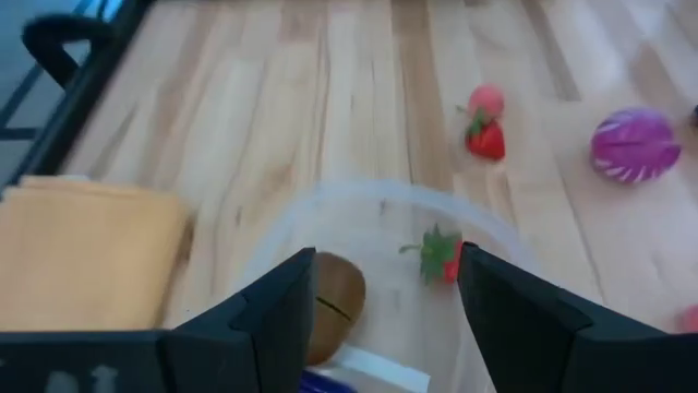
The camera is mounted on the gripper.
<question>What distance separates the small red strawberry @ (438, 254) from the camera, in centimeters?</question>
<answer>22.9 centimeters.</answer>
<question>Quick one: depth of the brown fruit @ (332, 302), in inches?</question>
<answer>7.8 inches.</answer>
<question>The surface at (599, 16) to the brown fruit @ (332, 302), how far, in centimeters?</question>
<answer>43.7 centimeters.</answer>
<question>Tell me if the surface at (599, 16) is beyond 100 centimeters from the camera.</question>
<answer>No.</answer>
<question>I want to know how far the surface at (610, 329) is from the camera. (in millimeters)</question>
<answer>57 millimeters.</answer>
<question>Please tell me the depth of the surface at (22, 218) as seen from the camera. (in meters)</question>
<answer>0.251 meters.</answer>
